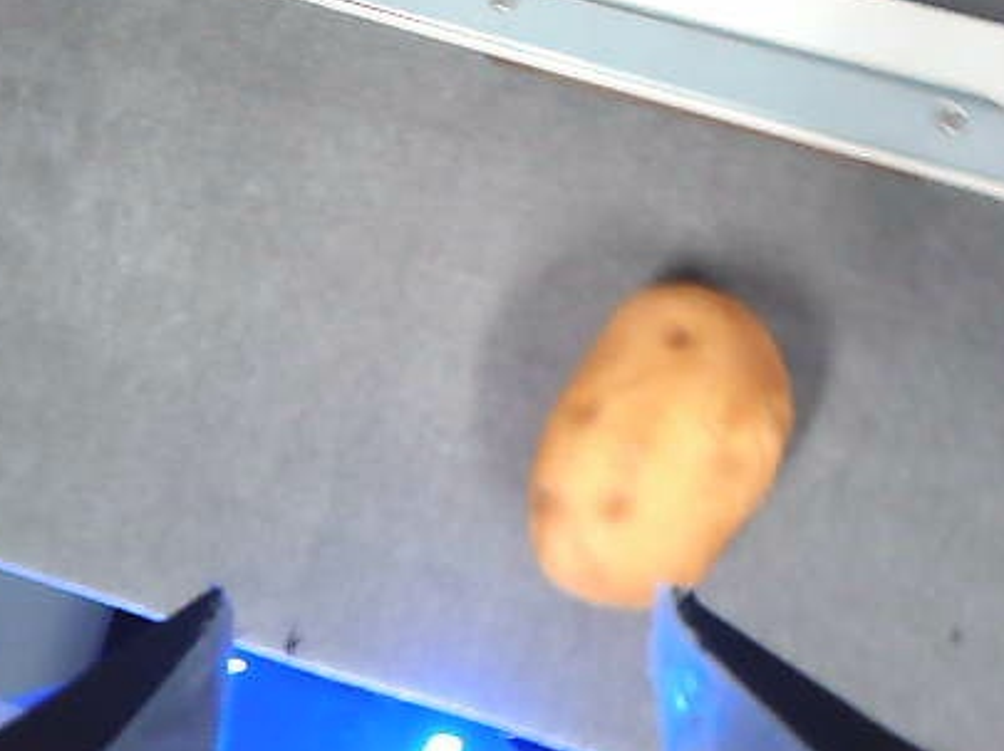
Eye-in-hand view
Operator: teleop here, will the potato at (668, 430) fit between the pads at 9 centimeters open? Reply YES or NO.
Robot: YES.
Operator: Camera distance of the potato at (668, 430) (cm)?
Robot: 29.3 centimeters.
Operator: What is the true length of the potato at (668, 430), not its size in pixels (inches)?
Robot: 3.6 inches.
